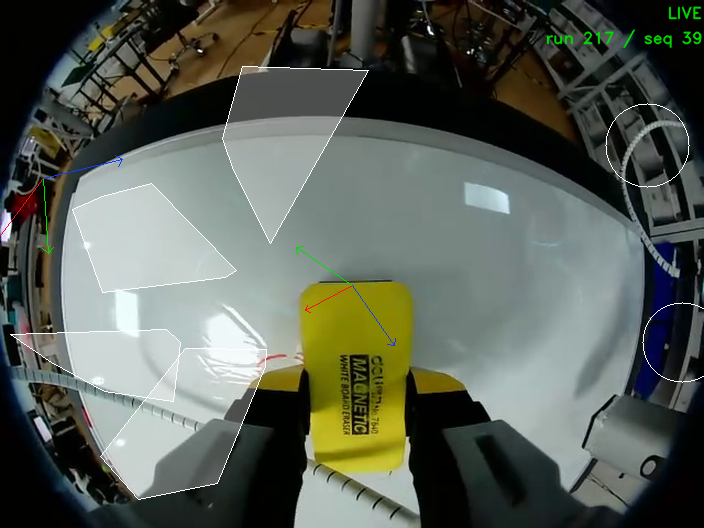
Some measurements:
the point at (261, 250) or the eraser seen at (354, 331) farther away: The point at (261, 250)
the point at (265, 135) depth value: 13 cm
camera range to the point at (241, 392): 12 cm
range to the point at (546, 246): 13 cm
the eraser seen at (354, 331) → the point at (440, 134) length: 13 cm
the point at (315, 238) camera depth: 12 cm
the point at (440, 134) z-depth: 13 cm
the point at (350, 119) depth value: 13 cm
